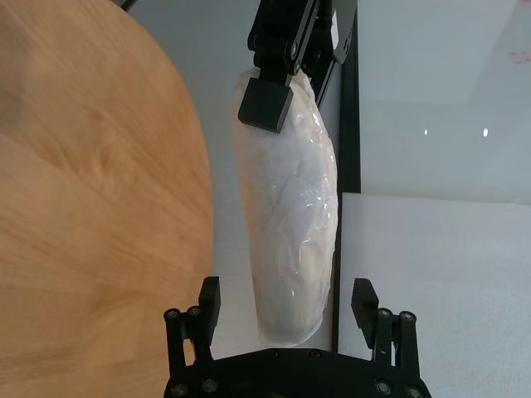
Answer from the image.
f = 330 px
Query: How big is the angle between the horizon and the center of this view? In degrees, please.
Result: about 9 degrees
